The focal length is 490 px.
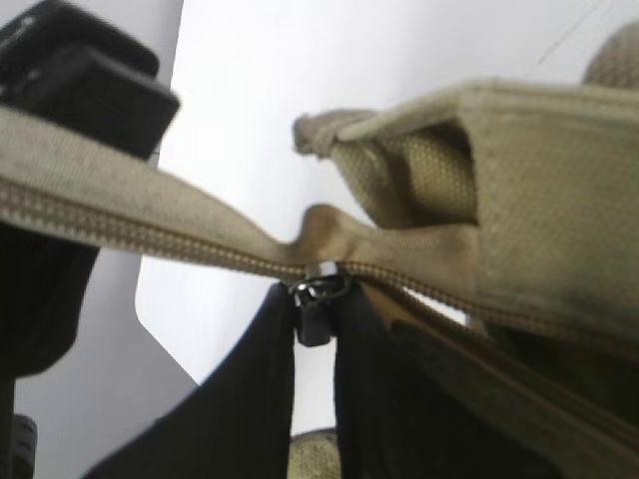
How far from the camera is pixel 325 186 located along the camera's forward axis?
0.35 metres

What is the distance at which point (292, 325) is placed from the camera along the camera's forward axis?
3.96 inches

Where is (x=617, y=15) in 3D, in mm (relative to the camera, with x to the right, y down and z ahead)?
(132, -92, 221)

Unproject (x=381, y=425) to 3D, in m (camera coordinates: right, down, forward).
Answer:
(0.008, 0.027, 0.066)

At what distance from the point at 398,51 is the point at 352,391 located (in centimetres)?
26.5

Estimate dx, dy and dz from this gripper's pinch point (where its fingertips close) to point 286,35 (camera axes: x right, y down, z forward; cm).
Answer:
(-2.6, -16.9, 25.8)

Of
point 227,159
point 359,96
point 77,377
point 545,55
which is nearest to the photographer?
point 545,55

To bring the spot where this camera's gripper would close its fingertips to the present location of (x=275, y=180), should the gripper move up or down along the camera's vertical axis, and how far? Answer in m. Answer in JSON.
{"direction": "up", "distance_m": 0.059}

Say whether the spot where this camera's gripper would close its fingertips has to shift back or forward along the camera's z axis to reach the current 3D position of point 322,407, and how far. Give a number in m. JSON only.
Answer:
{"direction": "forward", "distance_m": 0.245}

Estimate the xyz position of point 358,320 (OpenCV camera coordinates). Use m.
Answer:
(0.007, 0.020, 0.097)

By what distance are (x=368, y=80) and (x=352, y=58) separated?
0.02m

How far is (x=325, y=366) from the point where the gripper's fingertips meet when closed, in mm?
255

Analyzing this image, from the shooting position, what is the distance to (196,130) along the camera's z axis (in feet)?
1.57

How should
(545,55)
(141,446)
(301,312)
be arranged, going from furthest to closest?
(545,55) → (301,312) → (141,446)

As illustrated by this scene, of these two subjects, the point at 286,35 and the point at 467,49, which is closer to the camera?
the point at 467,49

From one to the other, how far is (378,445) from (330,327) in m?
0.05

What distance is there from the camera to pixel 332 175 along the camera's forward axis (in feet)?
1.15

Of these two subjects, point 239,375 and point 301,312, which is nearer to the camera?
point 239,375

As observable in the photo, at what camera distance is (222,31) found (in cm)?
43.9

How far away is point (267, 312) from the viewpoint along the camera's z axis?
10.2 cm

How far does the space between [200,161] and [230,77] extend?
88 mm

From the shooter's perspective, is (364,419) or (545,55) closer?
(364,419)

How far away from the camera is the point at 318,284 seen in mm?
108

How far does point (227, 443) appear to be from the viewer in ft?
0.20

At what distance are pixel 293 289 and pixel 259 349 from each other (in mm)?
23

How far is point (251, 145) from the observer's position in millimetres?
416
